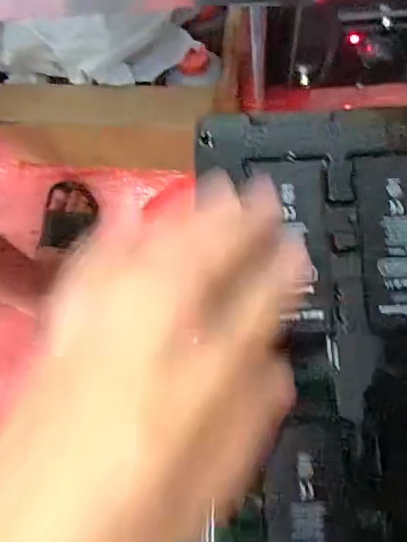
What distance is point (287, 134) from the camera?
0.322 metres

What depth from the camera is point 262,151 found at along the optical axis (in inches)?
12.76

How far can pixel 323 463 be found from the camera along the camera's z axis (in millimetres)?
308

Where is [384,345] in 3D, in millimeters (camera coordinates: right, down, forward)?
(102, 39, 311)

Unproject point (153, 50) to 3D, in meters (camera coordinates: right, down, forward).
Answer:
(-0.065, -0.295, 0.702)

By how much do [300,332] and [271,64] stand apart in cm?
19.7

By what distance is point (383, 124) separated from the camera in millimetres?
319

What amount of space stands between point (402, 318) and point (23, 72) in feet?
2.045

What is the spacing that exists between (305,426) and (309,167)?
0.472 ft

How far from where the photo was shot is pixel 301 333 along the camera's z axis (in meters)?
0.314

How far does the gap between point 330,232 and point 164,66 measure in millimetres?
497

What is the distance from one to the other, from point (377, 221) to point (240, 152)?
0.297 ft

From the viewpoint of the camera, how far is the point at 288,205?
32.0 centimetres

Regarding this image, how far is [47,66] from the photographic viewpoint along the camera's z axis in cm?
71.7

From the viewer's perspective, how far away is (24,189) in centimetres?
96.8

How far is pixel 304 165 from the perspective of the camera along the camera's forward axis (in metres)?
0.320

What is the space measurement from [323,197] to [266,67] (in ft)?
0.419

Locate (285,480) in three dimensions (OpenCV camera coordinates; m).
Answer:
(0.045, 0.107, 0.309)
